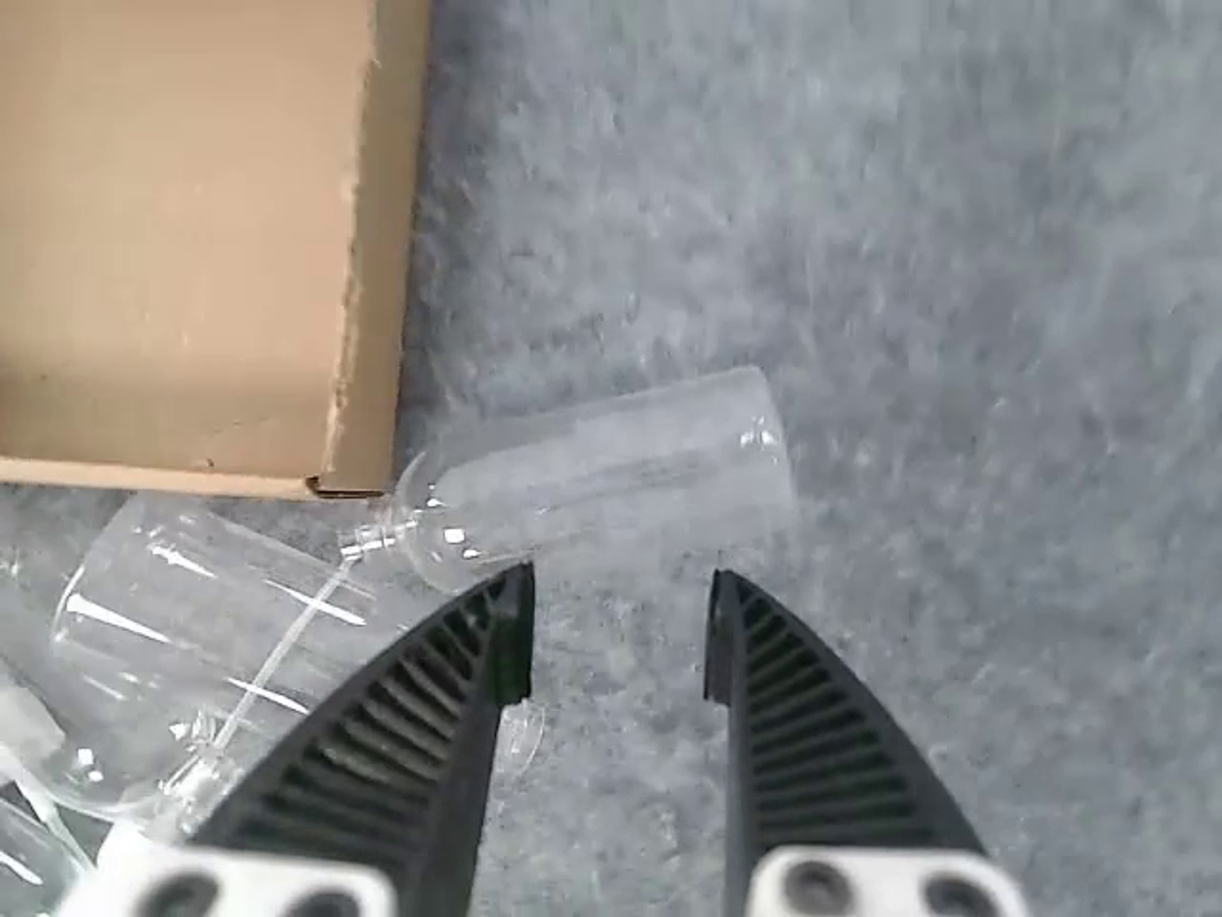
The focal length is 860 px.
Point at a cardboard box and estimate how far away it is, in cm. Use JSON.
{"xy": [210, 157], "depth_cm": 26.3}
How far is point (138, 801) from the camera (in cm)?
24.4
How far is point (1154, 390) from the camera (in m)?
0.23
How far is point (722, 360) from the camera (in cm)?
24.4
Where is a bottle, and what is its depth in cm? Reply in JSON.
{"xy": [676, 467], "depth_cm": 24.3}
